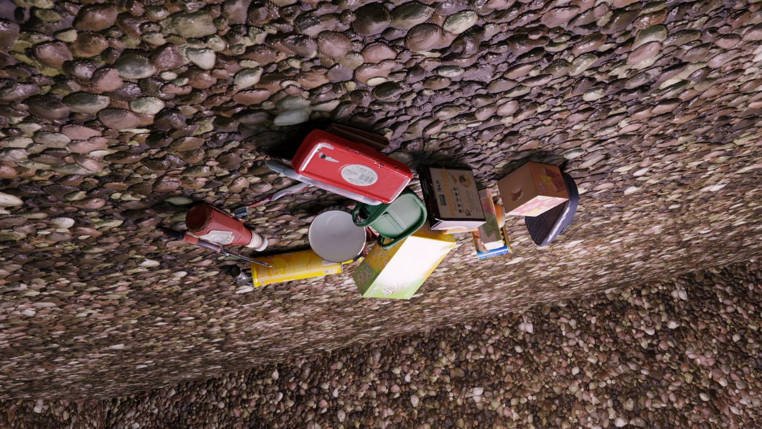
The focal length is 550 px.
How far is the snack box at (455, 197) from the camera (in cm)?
101.7
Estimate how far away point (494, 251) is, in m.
1.302
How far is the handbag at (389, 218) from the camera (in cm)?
102.5
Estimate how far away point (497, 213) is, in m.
1.217
